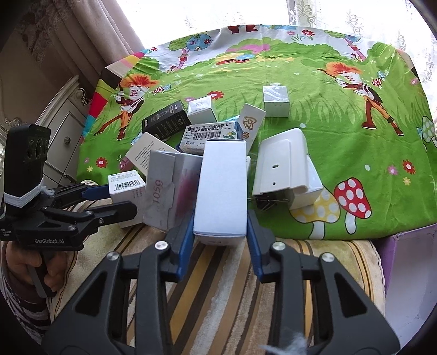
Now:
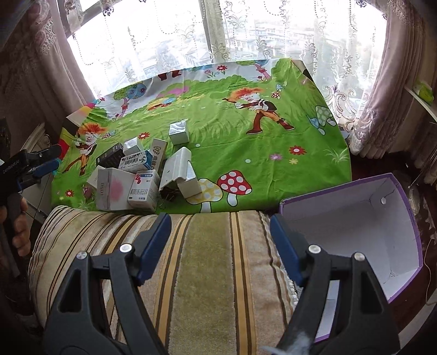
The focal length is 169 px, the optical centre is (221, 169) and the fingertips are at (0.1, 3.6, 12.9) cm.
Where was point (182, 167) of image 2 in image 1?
[304, 166]
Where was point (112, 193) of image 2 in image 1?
[179, 204]
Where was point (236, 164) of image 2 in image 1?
[355, 169]
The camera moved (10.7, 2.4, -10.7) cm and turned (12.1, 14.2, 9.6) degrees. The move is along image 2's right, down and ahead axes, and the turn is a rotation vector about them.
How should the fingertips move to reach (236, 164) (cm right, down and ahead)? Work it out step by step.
In image 1: (355, 169)
Lens distortion: too large to triangulate
Depth by eye ~ 32.1 cm
Right of the camera ~ 3.0 cm
Down from the camera ~ -1.0 cm
Offset = (right, down, depth) - fingertips = (3.0, -1.0, 32.1) - (0.1, 3.6, 12.9) = (2.9, -4.6, 19.2) cm
Between the fingers? no
